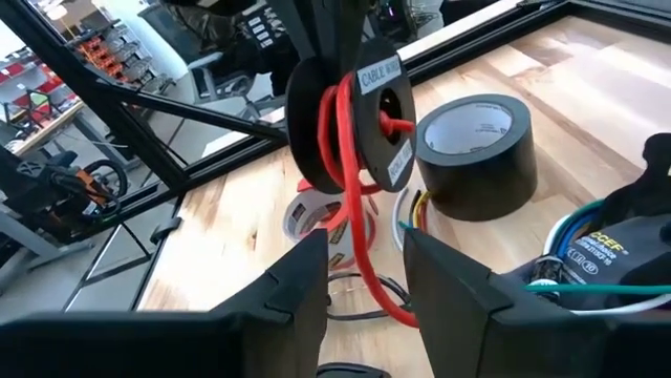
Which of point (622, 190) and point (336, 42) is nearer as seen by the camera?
point (336, 42)

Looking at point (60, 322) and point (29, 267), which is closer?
point (60, 322)

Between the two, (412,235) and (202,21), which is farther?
(202,21)

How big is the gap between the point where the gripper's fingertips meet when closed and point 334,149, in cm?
4.9

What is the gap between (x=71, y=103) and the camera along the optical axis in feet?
9.611

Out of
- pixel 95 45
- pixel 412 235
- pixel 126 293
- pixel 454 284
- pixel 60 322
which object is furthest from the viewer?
pixel 95 45

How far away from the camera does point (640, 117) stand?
0.324m

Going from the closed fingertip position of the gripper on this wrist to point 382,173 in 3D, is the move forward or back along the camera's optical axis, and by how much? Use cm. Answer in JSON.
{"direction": "forward", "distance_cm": 2.7}

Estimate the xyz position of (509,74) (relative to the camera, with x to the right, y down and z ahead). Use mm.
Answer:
(246, -157, 472)

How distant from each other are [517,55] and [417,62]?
15.7 centimetres

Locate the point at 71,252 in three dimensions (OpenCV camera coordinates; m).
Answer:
(-2.047, 0.521, 2.611)

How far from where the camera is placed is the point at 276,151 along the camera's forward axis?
0.614 m

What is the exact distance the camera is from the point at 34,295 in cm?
234.6

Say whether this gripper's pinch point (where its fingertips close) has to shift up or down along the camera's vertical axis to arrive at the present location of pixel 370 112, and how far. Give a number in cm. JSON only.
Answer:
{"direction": "up", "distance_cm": 4.7}

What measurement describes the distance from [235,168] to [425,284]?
589mm

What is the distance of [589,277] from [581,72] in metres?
0.301

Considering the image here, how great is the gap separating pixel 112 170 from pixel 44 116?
25.62 inches

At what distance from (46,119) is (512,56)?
11.294 ft

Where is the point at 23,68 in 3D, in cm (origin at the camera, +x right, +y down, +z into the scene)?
(-314.3, -118.2, 339.0)

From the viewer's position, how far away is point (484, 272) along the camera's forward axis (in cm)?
7.3

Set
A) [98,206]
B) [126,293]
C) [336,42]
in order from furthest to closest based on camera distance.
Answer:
[126,293] > [98,206] > [336,42]

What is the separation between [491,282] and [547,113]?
39.3 cm

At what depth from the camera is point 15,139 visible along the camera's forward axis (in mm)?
2558

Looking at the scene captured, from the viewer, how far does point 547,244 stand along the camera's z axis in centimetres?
25.4

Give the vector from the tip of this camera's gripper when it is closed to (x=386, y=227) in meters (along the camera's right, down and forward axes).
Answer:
(0.046, 0.026, 0.256)

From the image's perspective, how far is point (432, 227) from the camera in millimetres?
339

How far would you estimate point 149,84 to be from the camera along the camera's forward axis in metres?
4.713
